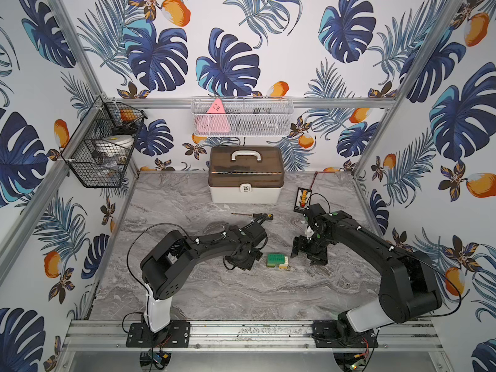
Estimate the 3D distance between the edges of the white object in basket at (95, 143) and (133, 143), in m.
0.122
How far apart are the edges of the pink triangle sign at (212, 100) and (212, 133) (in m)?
0.122
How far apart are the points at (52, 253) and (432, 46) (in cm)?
139.8
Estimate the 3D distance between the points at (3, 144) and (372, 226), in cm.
131.0
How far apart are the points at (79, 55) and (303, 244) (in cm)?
101.2
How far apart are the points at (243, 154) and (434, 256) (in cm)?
76.9
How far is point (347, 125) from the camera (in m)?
1.047
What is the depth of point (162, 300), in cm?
50.1
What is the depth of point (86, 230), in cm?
86.4
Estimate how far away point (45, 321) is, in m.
0.670
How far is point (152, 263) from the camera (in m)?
0.509
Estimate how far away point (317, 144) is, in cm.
113.4
